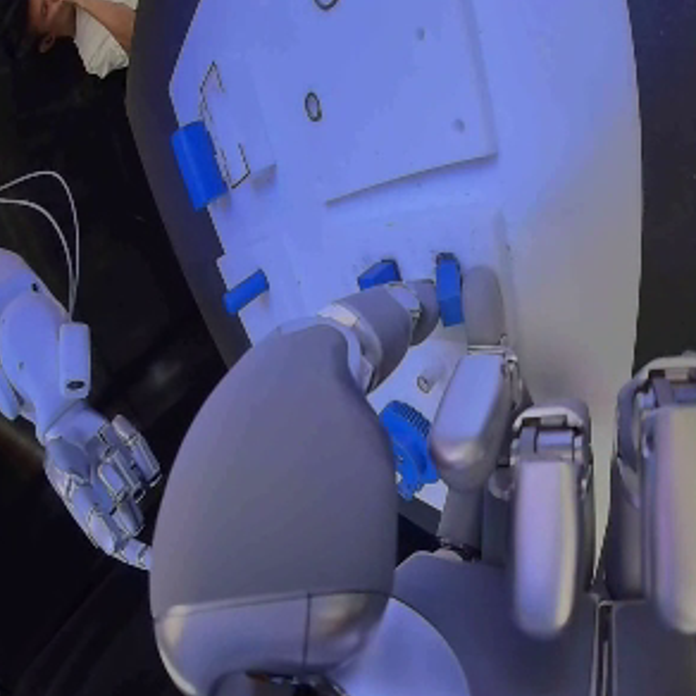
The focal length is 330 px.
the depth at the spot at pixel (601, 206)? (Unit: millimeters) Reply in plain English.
The spot at pixel (601, 206) is at a depth of 82 millimetres.

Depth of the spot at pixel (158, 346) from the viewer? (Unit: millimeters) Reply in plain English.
The spot at pixel (158, 346) appears at a camera distance of 1062 millimetres.

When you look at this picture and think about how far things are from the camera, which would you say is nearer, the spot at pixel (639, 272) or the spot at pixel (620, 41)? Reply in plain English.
Looking at the spot at pixel (639, 272) and the spot at pixel (620, 41), what sits nearer the lens is the spot at pixel (620, 41).

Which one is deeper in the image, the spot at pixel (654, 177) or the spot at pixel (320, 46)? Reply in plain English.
Of the spot at pixel (320, 46) and the spot at pixel (654, 177), the more remote from the camera is the spot at pixel (320, 46).

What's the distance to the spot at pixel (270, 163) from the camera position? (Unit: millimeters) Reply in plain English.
From where the picture was taken, the spot at pixel (270, 163) is about 207 millimetres away.

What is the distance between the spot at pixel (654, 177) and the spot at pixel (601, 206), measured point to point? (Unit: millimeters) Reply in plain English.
From the spot at pixel (654, 177) to the spot at pixel (601, 206) it is 20 millimetres.

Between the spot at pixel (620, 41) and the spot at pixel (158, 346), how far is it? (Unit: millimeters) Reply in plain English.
The spot at pixel (620, 41) lies at a distance from the spot at pixel (158, 346) of about 1251 millimetres.

